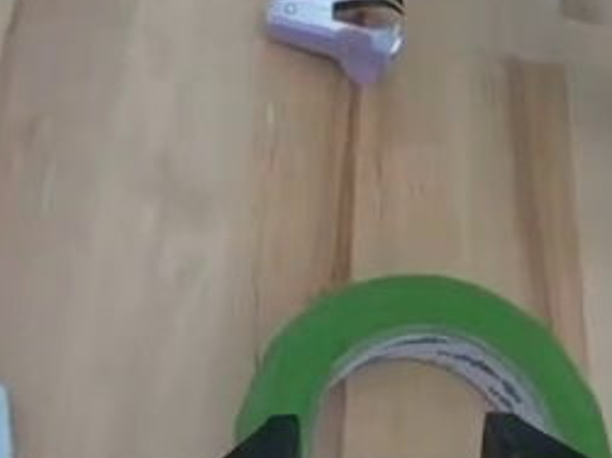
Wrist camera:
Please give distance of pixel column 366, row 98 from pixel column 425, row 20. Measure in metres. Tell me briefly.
About 0.053 m.
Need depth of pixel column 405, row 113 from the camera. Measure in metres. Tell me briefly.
That's 0.331 m.
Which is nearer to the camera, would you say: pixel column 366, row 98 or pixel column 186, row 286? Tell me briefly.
It looks like pixel column 186, row 286 is nearer.
